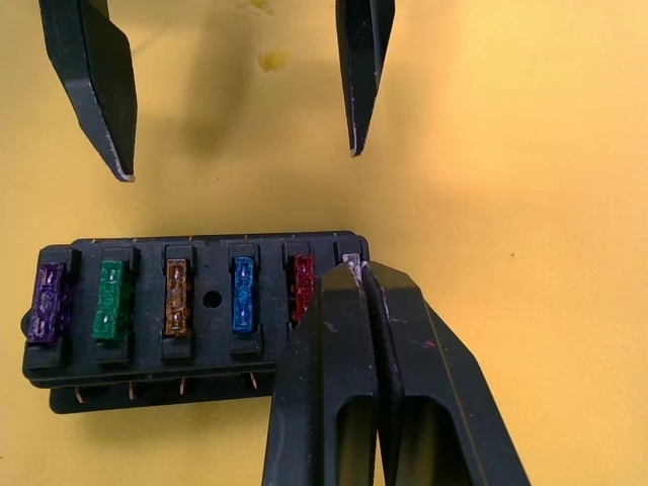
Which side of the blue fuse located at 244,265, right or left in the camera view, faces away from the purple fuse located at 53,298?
right
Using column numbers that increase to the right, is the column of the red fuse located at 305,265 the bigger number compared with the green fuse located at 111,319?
yes
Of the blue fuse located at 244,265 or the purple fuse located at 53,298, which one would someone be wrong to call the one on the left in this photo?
the blue fuse
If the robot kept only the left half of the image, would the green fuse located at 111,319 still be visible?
yes
